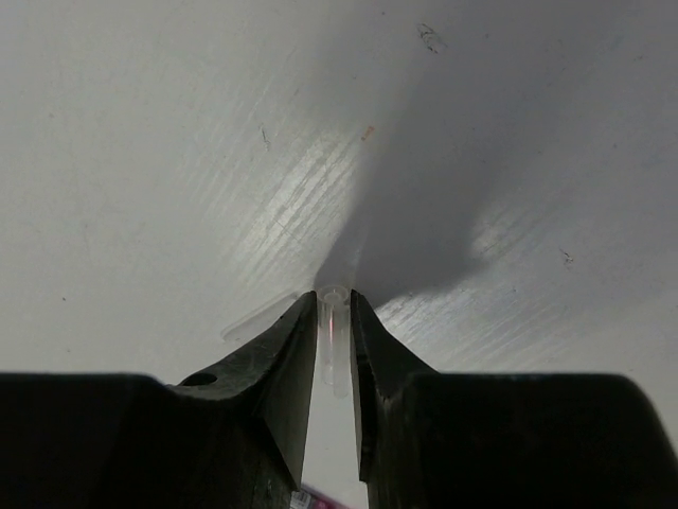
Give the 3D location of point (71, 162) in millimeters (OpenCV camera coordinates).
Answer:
(-96, -31, 144)

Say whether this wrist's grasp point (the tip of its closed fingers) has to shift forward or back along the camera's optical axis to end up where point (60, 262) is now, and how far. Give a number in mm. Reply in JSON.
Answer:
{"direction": "forward", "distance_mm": 20}

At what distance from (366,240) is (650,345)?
0.097 meters

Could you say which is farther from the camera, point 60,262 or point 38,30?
point 60,262

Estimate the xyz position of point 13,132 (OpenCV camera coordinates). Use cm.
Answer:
(-11.6, -4.2, 14.3)

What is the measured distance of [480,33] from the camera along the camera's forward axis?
100mm

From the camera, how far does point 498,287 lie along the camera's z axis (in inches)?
5.25

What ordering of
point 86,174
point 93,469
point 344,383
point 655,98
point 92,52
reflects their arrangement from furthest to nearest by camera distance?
point 344,383, point 86,174, point 92,52, point 655,98, point 93,469

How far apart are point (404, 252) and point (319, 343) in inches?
2.01

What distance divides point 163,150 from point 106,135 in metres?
0.020

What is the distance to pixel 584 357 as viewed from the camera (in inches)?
5.49

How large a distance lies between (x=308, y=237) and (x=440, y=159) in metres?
0.049

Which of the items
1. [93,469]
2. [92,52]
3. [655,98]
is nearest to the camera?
[93,469]

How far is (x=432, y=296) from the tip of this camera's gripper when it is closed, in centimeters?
3.5

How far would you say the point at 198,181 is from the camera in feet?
0.448

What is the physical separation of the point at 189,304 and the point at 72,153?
6.8 cm

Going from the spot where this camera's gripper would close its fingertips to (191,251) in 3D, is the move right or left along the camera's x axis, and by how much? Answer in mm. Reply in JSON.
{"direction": "left", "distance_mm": 52}

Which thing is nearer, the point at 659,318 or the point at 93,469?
the point at 93,469

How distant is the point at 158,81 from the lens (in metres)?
0.122

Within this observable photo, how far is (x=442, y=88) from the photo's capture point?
10.8cm

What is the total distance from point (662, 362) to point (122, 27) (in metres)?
0.195

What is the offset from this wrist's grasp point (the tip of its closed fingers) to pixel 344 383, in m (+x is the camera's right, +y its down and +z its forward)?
(0.004, 0.034, 0.018)

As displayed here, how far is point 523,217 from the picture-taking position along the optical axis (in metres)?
0.120

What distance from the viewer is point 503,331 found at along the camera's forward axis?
14.1cm

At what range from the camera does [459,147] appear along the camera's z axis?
11.4cm

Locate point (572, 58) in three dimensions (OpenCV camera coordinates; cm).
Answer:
(5.4, -4.6, 9.8)

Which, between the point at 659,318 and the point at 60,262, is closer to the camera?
the point at 659,318
